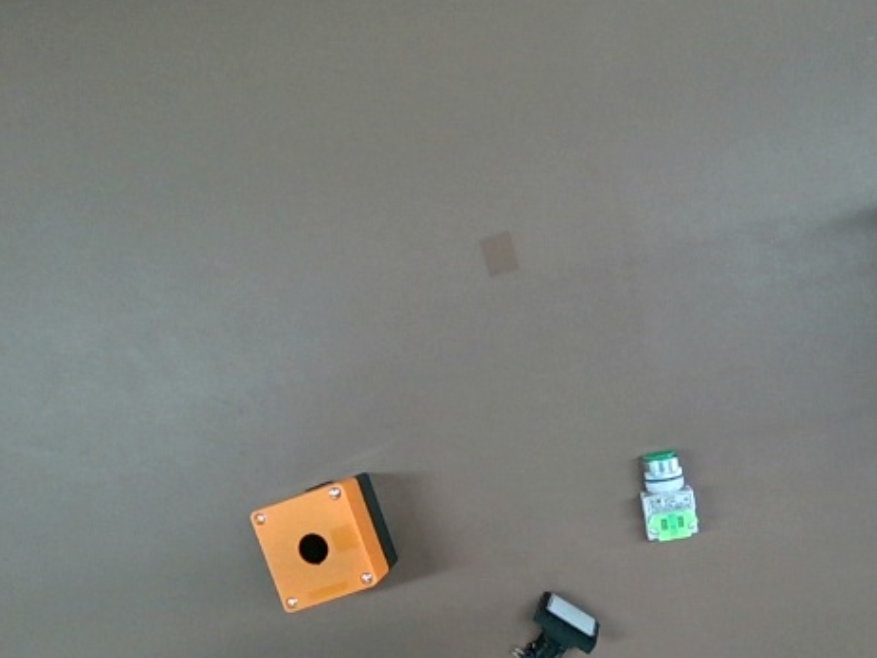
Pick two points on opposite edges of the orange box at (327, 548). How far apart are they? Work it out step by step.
Physical size ≈ 7.6 cm
Edge pixels: (307, 491), (343, 593)
Size in pixels = √((343 - 307)² + (593 - 491)²) = 108 px
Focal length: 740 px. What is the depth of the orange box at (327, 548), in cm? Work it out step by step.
Distance from the camera = focal length · physical size / size in pixels = 740 · 7.6 / 108 = 52.1 cm
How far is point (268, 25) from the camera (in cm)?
54.6
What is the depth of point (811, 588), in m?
0.57
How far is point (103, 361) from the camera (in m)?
0.57
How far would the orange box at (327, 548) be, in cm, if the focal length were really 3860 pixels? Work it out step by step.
Distance from the camera = focal length · physical size / size in pixels = 3860 · 7.6 / 108 = 271.6 cm
